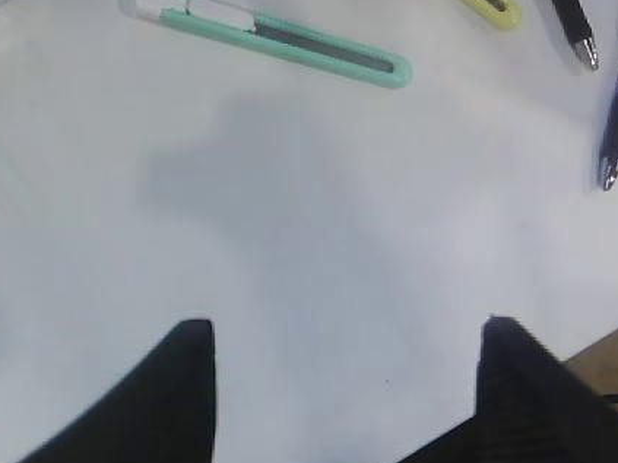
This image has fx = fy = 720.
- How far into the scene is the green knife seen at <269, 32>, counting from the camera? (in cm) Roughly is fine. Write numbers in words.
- thirty-two centimetres
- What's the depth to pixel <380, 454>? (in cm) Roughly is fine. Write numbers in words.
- thirty centimetres
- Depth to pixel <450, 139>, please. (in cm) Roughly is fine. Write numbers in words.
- thirty-four centimetres
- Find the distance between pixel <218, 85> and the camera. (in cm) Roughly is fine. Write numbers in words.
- thirty-one centimetres
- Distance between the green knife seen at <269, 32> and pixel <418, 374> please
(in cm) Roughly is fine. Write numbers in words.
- sixteen centimetres
